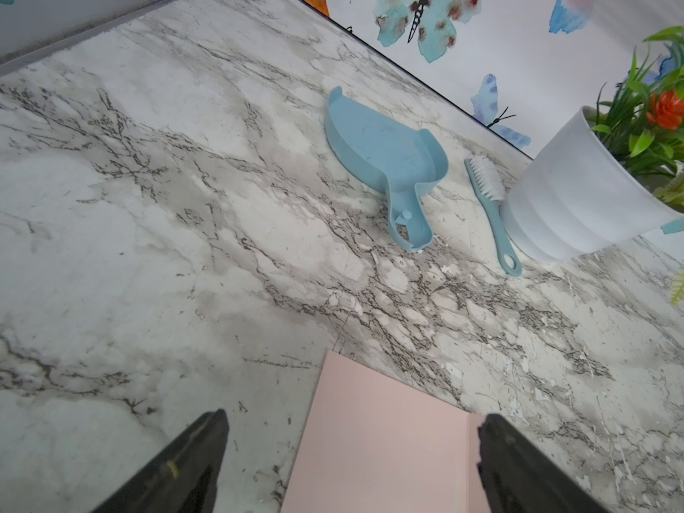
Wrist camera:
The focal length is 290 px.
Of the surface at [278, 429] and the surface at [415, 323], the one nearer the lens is the surface at [278, 429].
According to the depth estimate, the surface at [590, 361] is 272 mm from the camera.
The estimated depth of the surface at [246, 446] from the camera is 141 mm.
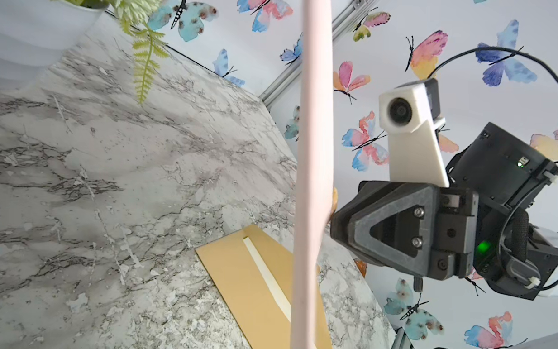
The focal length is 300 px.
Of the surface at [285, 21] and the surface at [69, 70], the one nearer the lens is the surface at [69, 70].
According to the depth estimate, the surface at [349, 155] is 857 mm from the camera.
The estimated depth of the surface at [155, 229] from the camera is 341 mm.
